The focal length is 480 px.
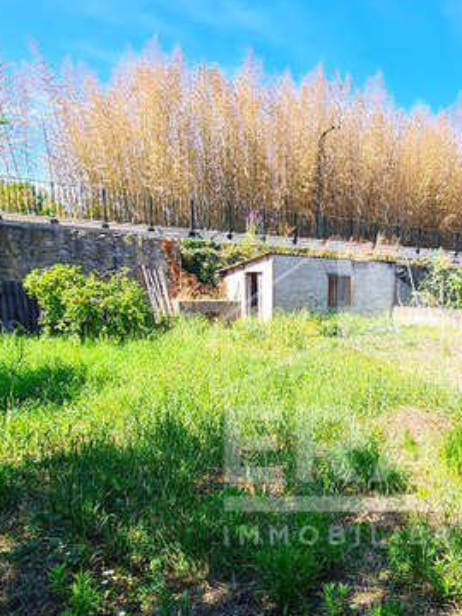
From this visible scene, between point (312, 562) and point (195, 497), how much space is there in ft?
3.09

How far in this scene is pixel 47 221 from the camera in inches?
559

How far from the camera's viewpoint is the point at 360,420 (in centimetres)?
388

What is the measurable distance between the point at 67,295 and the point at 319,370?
16.8 feet

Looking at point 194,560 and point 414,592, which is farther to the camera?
point 194,560

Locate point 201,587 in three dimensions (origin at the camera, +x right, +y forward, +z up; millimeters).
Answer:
(-127, 2043, -1240)

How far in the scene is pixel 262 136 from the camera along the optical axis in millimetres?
19996

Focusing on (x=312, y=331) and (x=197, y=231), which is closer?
(x=312, y=331)

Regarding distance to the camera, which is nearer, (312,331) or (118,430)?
(118,430)

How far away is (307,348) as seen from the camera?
301 inches

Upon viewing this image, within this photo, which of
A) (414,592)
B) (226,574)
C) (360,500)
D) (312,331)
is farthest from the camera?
(312,331)

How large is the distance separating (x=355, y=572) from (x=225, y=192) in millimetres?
18682

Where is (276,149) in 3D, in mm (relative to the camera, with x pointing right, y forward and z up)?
(2078, 20327, 5988)

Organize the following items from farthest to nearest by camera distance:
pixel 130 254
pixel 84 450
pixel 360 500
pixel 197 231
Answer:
1. pixel 197 231
2. pixel 130 254
3. pixel 84 450
4. pixel 360 500

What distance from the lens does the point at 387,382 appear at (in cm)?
502

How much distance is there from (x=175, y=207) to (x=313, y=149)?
6.20 m

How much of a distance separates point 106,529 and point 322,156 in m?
20.6

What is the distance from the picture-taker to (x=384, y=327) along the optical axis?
1105 centimetres

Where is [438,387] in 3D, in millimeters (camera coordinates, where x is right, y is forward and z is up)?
(2200, 4706, -831)

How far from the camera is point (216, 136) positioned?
759 inches

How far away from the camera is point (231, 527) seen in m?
2.37

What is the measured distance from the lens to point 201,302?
1299cm

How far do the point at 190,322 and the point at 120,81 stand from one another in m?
11.5
